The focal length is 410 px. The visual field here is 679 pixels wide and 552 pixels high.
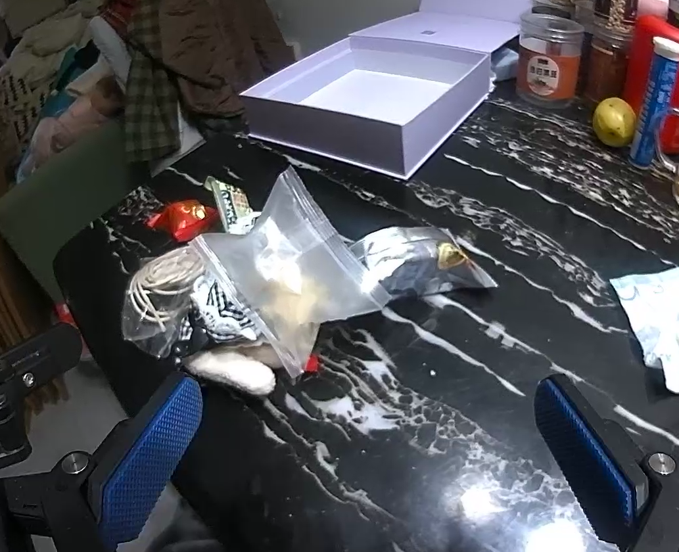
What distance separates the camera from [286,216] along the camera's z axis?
0.206 meters

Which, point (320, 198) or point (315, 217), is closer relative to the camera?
point (315, 217)

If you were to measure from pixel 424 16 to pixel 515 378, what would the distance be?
2.101ft

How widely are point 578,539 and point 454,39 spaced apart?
1.849ft

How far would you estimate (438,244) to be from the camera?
25.3cm

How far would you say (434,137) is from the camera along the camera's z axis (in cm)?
38.6

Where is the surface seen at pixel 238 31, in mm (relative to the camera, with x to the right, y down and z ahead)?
(-270, -620, 879)

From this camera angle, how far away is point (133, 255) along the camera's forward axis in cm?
36.2

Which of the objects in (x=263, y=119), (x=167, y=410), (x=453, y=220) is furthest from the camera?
(x=263, y=119)

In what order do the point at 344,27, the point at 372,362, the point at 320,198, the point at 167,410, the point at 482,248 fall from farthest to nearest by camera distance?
the point at 344,27 → the point at 320,198 → the point at 482,248 → the point at 372,362 → the point at 167,410

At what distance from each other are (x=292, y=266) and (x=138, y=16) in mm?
884

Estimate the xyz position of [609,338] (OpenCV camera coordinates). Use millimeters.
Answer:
(184, 46, 231)

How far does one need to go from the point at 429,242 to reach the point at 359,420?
0.118 meters

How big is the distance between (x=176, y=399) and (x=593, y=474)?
0.106 metres

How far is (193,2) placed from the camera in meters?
0.758

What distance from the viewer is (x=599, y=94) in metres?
0.401

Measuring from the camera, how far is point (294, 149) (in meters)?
0.438

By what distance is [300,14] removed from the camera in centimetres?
91.7

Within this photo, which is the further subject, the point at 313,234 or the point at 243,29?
the point at 243,29

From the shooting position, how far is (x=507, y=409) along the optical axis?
218 millimetres

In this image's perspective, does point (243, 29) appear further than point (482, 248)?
Yes

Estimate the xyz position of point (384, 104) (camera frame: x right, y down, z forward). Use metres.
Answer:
(0.055, -0.214, 0.473)

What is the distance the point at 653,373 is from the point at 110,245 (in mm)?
493
